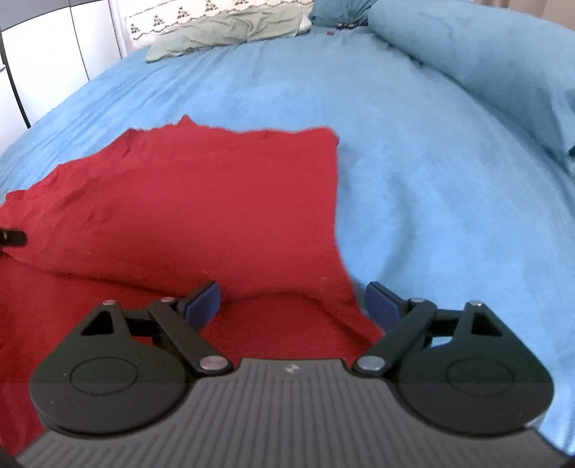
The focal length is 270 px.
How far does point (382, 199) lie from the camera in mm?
187

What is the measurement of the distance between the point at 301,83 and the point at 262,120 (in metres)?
0.16

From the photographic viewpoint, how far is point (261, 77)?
0.46 meters

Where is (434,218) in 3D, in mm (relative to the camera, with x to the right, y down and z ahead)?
(101, -11, 170)

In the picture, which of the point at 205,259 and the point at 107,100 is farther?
the point at 107,100

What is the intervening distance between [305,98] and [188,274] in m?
0.31

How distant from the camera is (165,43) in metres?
0.76

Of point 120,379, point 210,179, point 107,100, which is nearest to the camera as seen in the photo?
point 120,379

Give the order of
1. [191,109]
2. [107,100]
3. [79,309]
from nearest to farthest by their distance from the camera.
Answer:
1. [79,309]
2. [191,109]
3. [107,100]

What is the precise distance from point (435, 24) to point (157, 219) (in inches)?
22.03

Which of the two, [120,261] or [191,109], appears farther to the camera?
[191,109]

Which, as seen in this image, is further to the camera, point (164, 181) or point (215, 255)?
point (164, 181)

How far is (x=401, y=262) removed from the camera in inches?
5.83

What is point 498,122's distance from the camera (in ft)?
0.81

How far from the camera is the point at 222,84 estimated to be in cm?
45.8

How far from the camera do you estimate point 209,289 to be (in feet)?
0.39

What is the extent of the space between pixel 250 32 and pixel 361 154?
2.713 feet

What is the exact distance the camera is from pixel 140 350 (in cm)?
5.9

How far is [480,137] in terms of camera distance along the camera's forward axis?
24.5 cm

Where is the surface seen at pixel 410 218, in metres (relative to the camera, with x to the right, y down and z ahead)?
(0.082, -0.011, 0.172)

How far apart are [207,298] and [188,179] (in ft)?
0.37

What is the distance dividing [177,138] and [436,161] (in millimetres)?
257

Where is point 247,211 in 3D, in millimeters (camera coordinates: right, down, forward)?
(-28, -14, 168)
